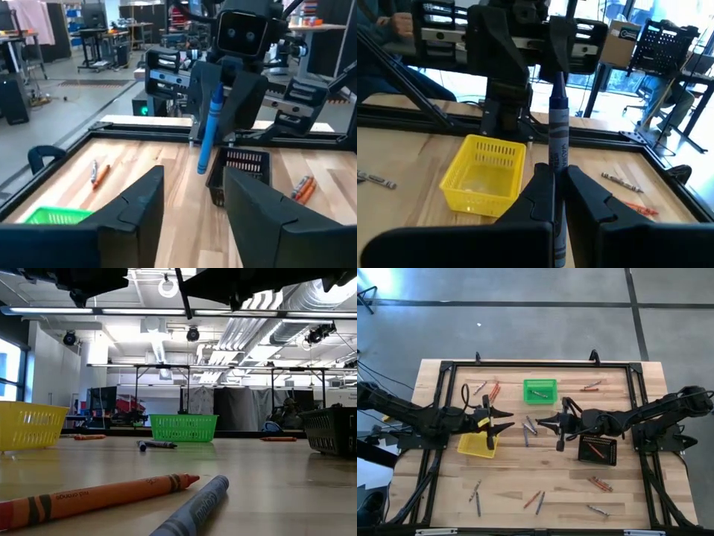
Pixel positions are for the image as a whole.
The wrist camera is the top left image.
[request] Along the approach direction, how far must the gripper still advance to reach the blue crayon at (210, 128)?
[reply] approx. 3.1 inches
[request] Is the blue crayon at (210, 128) to the gripper's left or to its right?
[reply] right
